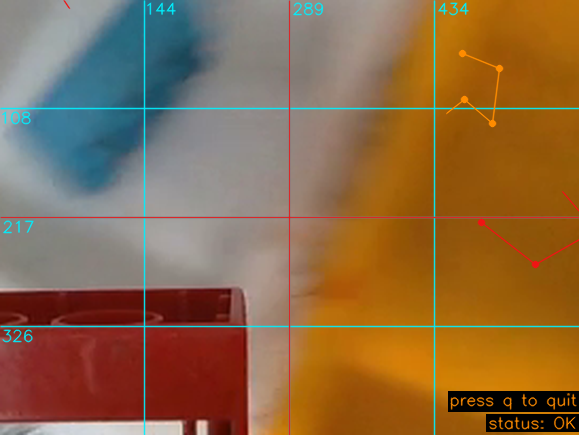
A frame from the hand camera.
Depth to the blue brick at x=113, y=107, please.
The blue brick at x=113, y=107 lies at roughly 0.229 m from the camera.
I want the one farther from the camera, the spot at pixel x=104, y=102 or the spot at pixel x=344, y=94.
Given the spot at pixel x=104, y=102 and the spot at pixel x=344, y=94, the farther one from the lens is the spot at pixel x=104, y=102.
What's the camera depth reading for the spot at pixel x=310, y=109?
The distance between the lens and the spot at pixel x=310, y=109 is 0.268 m.
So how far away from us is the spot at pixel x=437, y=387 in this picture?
The spot at pixel x=437, y=387 sits 0.248 m from the camera.
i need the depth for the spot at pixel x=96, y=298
The depth of the spot at pixel x=96, y=298 is 0.111 m.
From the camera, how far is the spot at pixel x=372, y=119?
The range from the camera to the spot at pixel x=372, y=119 is 0.189 m.
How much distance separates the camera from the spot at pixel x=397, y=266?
From the lens, the spot at pixel x=397, y=266 is about 0.256 m away.
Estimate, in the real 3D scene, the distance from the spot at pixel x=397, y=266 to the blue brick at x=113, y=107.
Measured point to point, the spot at pixel x=397, y=266 and the blue brick at x=113, y=107 are 0.098 m apart.
